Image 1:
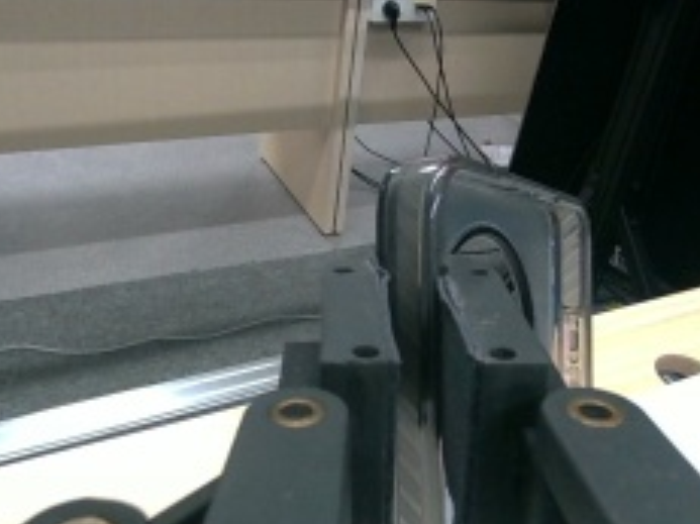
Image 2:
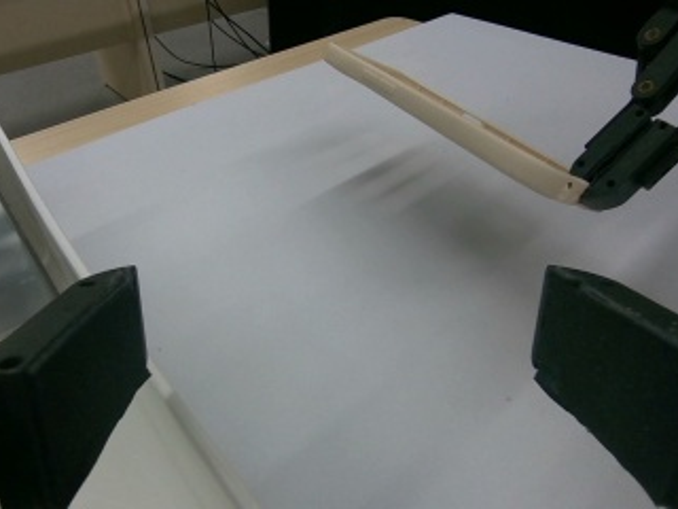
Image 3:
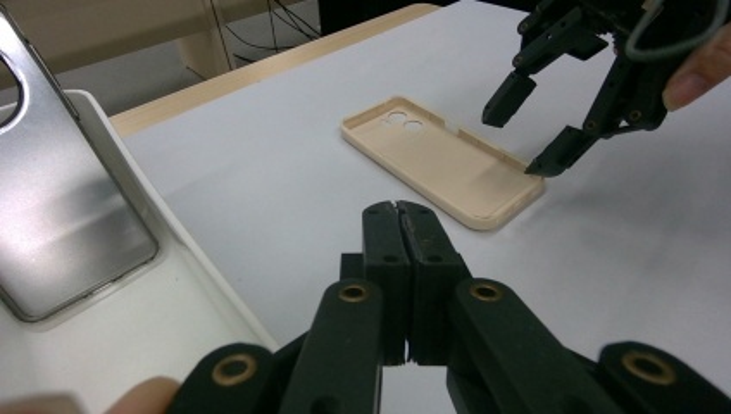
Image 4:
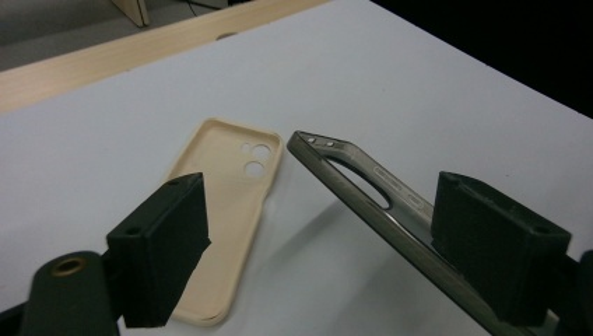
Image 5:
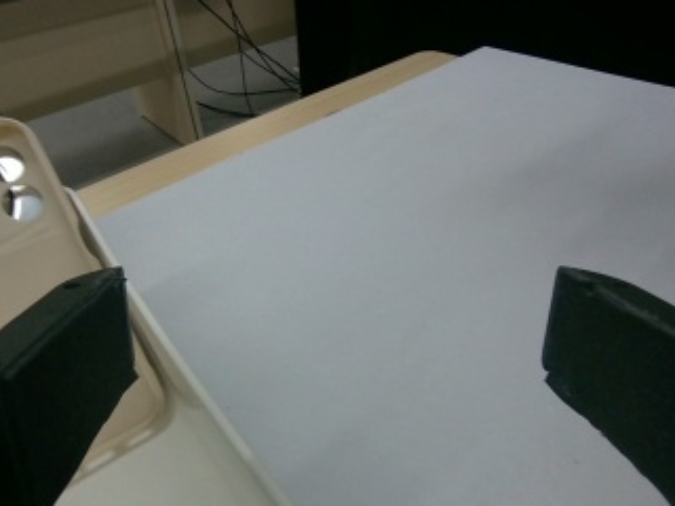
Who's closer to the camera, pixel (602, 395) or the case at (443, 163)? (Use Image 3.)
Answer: Pixel (602, 395)
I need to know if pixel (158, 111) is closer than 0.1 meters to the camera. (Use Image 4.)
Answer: No
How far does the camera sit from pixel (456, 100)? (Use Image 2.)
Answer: 0.44 meters
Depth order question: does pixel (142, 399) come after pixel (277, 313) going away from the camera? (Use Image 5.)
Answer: No
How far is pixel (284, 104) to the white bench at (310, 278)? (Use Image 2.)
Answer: 0.22 meters
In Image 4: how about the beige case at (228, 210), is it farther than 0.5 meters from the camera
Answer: No
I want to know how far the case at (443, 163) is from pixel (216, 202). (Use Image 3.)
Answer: 0.19 meters
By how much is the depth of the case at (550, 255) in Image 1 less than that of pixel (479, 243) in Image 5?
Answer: 0.20 meters
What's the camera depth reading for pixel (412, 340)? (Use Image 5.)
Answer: 0.27 meters
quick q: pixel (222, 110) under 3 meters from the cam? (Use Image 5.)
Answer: Yes
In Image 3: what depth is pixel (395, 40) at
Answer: 0.50 meters
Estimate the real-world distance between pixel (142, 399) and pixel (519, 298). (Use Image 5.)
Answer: 0.23 meters
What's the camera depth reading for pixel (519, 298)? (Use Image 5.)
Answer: 0.30 meters
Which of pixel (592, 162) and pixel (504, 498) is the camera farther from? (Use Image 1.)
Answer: Pixel (592, 162)
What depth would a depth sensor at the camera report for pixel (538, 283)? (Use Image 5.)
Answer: 0.31 meters
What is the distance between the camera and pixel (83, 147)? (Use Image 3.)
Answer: 0.22 meters
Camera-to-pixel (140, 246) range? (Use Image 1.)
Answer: 1.73 meters
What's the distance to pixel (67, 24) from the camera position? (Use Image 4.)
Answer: 1.46 meters
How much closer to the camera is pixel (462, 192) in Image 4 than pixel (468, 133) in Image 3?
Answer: 0.25 meters
